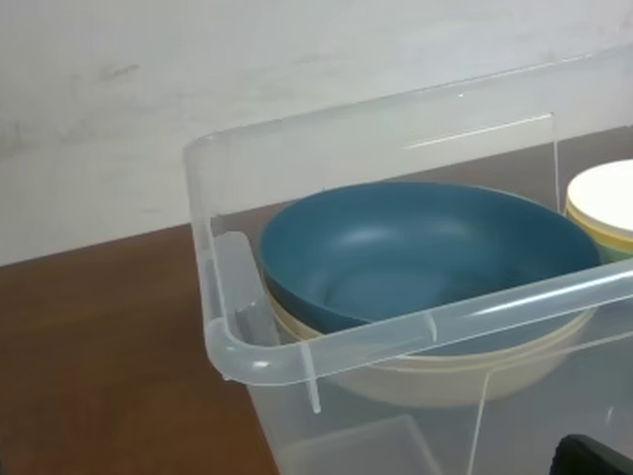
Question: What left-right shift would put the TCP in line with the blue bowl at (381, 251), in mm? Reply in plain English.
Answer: For the fingers to line up with the blue bowl at (381, 251), the hand should shift 72 millimeters to the right.

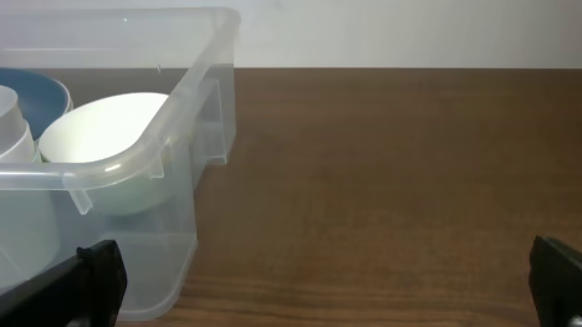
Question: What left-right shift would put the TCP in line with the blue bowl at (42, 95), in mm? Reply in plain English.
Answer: For the fingers to line up with the blue bowl at (42, 95), the hand should shift 297 millimeters to the left.

